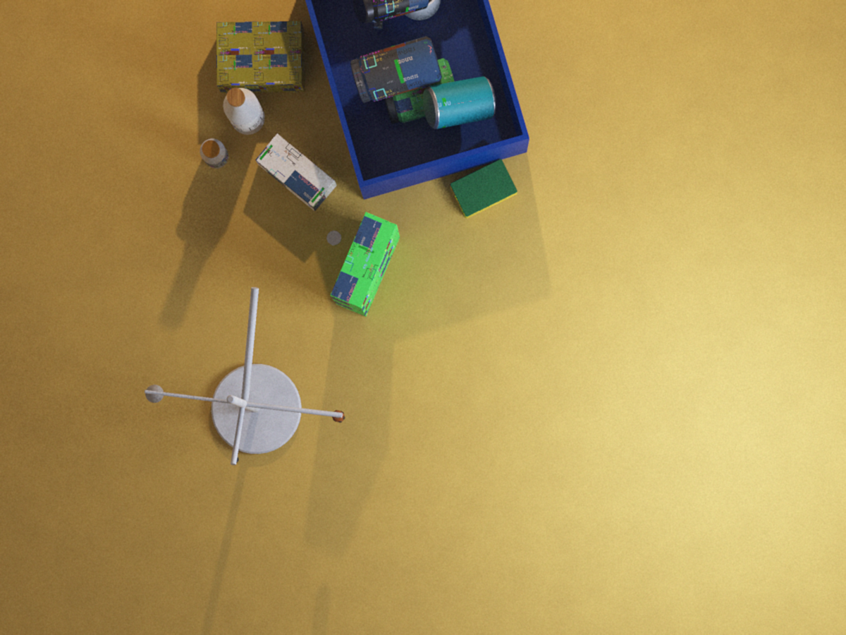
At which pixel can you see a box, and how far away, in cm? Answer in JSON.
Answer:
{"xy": [365, 264], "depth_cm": 400.2}

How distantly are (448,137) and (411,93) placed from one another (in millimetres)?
127

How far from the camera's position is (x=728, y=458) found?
13.691 ft

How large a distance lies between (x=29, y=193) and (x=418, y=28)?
74.8 cm

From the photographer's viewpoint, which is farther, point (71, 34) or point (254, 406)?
point (71, 34)

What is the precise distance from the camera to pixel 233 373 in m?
4.184

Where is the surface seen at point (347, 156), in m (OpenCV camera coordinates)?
(-0.133, -0.284, 4.222)

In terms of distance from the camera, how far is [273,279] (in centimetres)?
420.8

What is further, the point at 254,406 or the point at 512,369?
the point at 512,369

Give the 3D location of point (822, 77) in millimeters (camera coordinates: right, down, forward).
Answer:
(706, -423, 4217)

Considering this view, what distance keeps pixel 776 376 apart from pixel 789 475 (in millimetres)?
175

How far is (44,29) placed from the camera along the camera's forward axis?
4247 millimetres

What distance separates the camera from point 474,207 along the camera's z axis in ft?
13.711

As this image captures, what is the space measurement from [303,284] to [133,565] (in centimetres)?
57.5

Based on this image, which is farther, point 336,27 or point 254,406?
point 336,27

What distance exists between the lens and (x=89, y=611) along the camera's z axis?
4173 millimetres

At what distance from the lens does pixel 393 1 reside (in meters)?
4.055

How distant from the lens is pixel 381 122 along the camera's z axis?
13.852 ft
